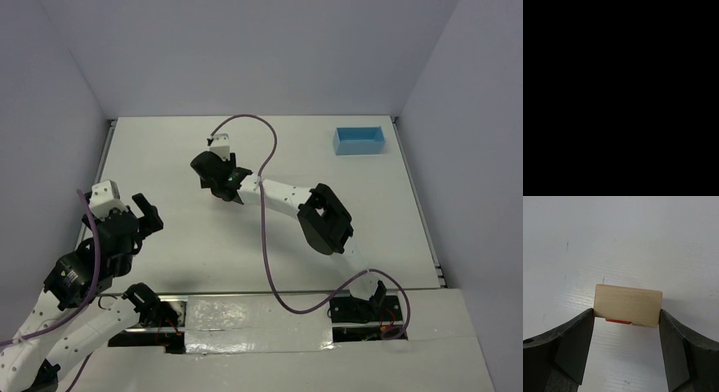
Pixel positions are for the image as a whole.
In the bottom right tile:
How far does the pale tan rectangular wood block at pixel (628, 304) sit from the surface at (703, 343) (cm)? -> distance from the surface at (703, 343) to the pale tan rectangular wood block at pixel (628, 304) is roughly 7.8 cm
How far does the surface at (563, 336) sit from the surface at (669, 225) (cm)? -> distance from the surface at (669, 225) to the surface at (563, 336) is roughly 22.9 cm
How far does the surface at (678, 288) sit from the surface at (630, 335) (cm)? -> distance from the surface at (630, 335) to the surface at (678, 288) is roughly 9.8 cm
How far does the surface at (704, 272) sit from the surface at (678, 369) (cm)? -> distance from the surface at (678, 369) to the surface at (704, 272) is roughly 18.8 cm
Let me know the depth of the pale tan rectangular wood block at pixel (628, 304). [cm] -> The range from the camera to the pale tan rectangular wood block at pixel (628, 304) is 14.0 cm.
distance from camera to the surface at (704, 272) (cm)? -> In camera coordinates, the surface at (704, 272) has a depth of 22.8 cm.
